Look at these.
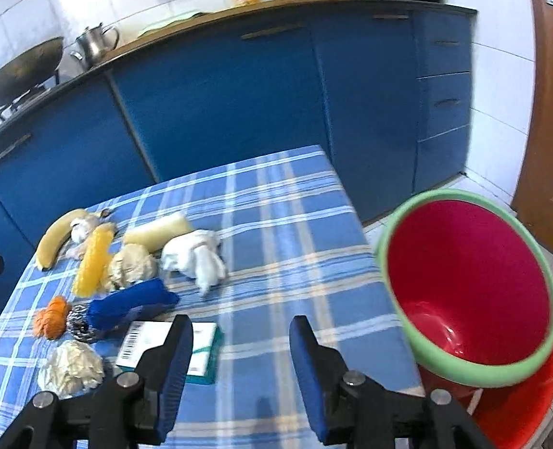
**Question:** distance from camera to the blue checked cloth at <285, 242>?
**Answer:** 0.32m

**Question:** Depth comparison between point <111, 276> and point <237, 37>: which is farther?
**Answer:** point <237, 37>

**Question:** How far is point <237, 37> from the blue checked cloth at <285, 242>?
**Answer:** 0.50m

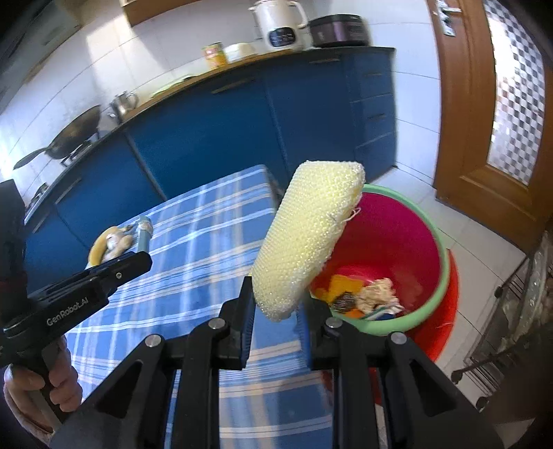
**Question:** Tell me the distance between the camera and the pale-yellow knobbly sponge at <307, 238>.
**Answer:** 0.09m

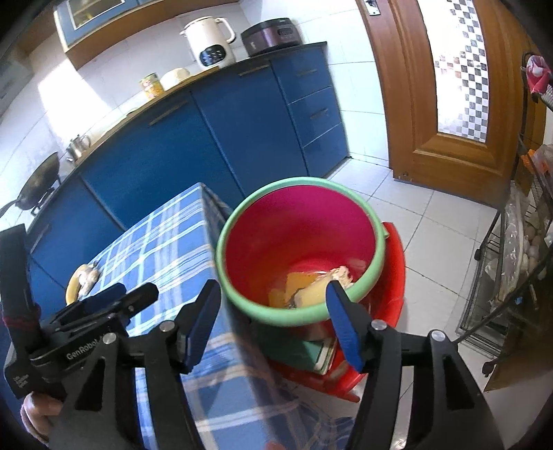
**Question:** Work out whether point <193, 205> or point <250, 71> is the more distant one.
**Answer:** point <250, 71>

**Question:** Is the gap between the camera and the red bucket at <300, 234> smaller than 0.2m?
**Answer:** no

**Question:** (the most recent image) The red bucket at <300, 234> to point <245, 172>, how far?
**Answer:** 0.52m

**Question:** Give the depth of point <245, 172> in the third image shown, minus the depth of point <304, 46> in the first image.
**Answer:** 0.24m

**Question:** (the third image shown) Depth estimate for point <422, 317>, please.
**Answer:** 0.55m

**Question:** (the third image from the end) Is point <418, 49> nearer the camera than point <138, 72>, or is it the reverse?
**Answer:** point <138, 72>

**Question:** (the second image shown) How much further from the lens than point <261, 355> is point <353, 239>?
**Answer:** 0.23m

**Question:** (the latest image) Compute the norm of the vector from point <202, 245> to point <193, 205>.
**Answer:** 0.14m

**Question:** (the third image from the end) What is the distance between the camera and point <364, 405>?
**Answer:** 0.06m

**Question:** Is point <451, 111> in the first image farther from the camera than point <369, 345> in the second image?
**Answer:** yes

